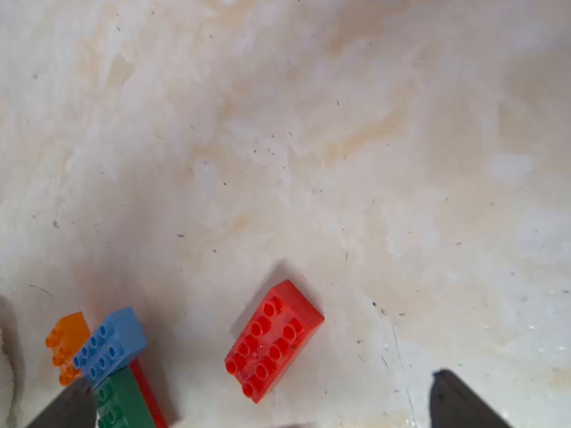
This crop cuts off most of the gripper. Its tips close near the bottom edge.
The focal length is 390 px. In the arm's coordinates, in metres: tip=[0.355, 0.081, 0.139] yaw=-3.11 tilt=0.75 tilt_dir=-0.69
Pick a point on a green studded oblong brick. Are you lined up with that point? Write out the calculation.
Green studded oblong brick: at (127, 423)
Going straight down, the gripper lands at: (405, 287)
Gap right in the image ≈ -0.186 m
Gap up in the image ≈ -0.113 m
Image right, in the arm's axes = (cos(yaw), sin(yaw)) = (cos(-3.11), sin(-3.11)) = (-1.000, -0.032)
Image up, in the arm's axes = (-sin(yaw), cos(yaw)) = (0.032, -1.000)
Move = gap right × image right + gap up × image up = -0.186 × (-1.000, -0.032) + (-0.113) × (0.032, -1.000) = (0.182, 0.119) m
Goal = tip + move = (0.355, 0.081) + (0.182, 0.119) = (0.537, 0.200) m
Distance to move = √(0.182² + 0.119²) = 0.217 m
Lined up (within 0.02 m)? 0.217 ≥ 0.02, so no
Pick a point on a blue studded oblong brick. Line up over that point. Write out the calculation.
Blue studded oblong brick: at (111, 344)
Going straight down, the gripper lands at: (405, 287)
Gap right in the image ≈ -0.196 m
Gap up in the image ≈ -0.061 m
Image right, in the arm's axes = (cos(yaw), sin(yaw)) = (cos(-3.11), sin(-3.11)) = (-1.000, -0.032)
Image up, in the arm's axes = (-sin(yaw), cos(yaw)) = (0.032, -1.000)
Move = gap right × image right + gap up × image up = -0.196 × (-1.000, -0.032) + (-0.061) × (0.032, -1.000) = (0.194, 0.067) m
Goal = tip + move = (0.355, 0.081) + (0.194, 0.067) = (0.549, 0.148) m
Distance to move = √(0.194² + 0.067²) = 0.205 m
Lined up already (within 0.02 m)? 0.205 ≥ 0.02, so no
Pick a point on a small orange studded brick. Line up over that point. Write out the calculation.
Small orange studded brick: at (67, 346)
Going straight down, the gripper lands at: (405, 287)
Gap right in the image ≈ -0.264 m
Gap up in the image ≈ -0.080 m
Image right, in the arm's axes = (cos(yaw), sin(yaw)) = (cos(-3.11), sin(-3.11)) = (-1.000, -0.032)
Image up, in the arm's axes = (-sin(yaw), cos(yaw)) = (0.032, -1.000)
Move = gap right × image right + gap up × image up = -0.264 × (-1.000, -0.032) + (-0.080) × (0.032, -1.000) = (0.261, 0.088) m
Goal = tip + move = (0.355, 0.081) + (0.261, 0.088) = (0.616, 0.169) m
Distance to move = √(0.261² + 0.088²) = 0.275 m
Lined up already (within 0.02 m)? 0.275 ≥ 0.02, so no
